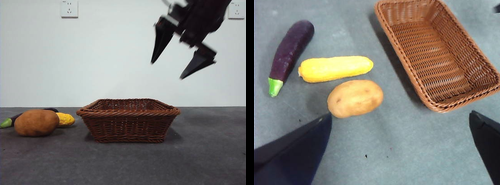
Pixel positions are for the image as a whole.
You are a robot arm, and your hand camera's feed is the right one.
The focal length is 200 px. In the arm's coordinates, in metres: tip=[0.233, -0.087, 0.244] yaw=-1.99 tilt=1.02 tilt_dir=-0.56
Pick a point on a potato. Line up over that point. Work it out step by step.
Potato: pixel (355, 98)
Where the gripper would land: (366, 184)
Offset right in the picture ≈ -0.034 m
Offset up in the picture ≈ 0.112 m
Picture right, in the arm's axes = (cos(yaw), sin(yaw)) = (cos(-1.99), sin(-1.99)) = (-0.407, -0.913)
Picture up, in the arm's axes = (-sin(yaw), cos(yaw)) = (0.913, -0.407)
Move = offset right · picture right + offset up · picture up = -0.034 · (-0.407, -0.913) + 0.112 · (0.913, -0.407) = (0.116, -0.015) m
Target = tip + move = (0.233, -0.087) + (0.116, -0.015) = (0.349, -0.102) m
Length of the move = √(0.116² + (-0.015)²) = 0.117 m
Lined up before the move (within 0.02 m)? 0.117 ≥ 0.02, so no
